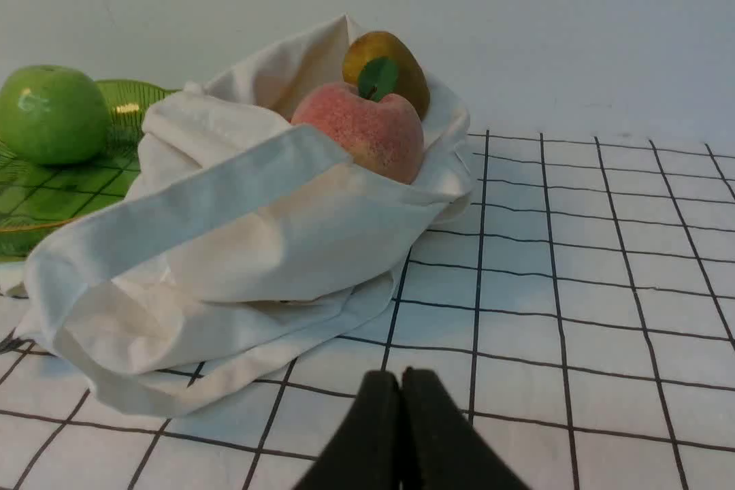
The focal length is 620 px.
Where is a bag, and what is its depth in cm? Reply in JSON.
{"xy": [238, 264], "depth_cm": 29.1}
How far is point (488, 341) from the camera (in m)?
0.348
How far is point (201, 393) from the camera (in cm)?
29.8
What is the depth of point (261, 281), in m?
0.297
